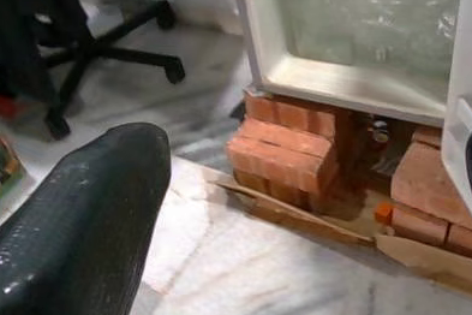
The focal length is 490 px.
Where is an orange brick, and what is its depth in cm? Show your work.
Location: (419, 226)
Edge pixels: (392, 219), (447, 234)
Size in the image = sqrt((447 - 392)^2 + (234 - 219)^2) = 57 px
True size: about 9.3 cm
Distance = focal length * true size / size in the image = 490 * 9.3 / 57 = 79.9 cm
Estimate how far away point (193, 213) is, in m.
1.05
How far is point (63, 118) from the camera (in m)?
1.27
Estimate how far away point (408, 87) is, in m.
0.89
